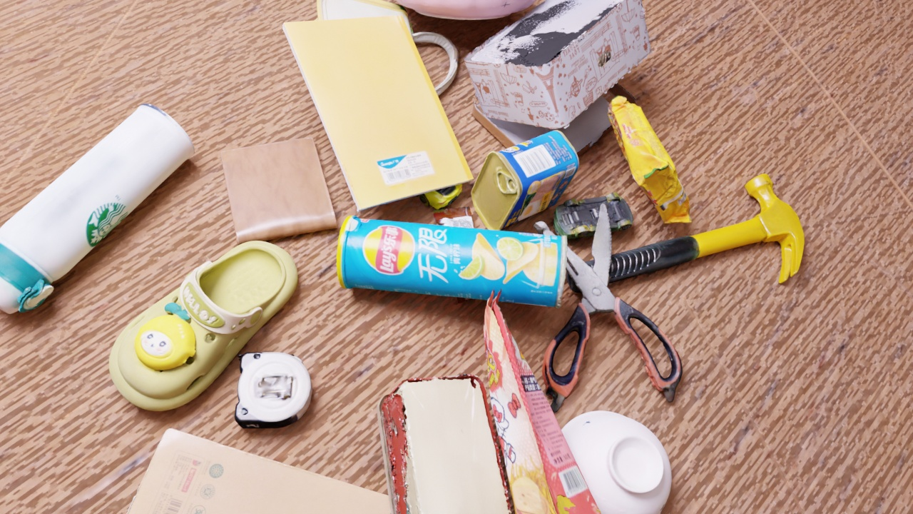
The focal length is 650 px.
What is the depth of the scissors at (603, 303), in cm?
66.2
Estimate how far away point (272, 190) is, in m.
0.67
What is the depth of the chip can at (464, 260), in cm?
62.5
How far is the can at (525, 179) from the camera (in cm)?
69.0
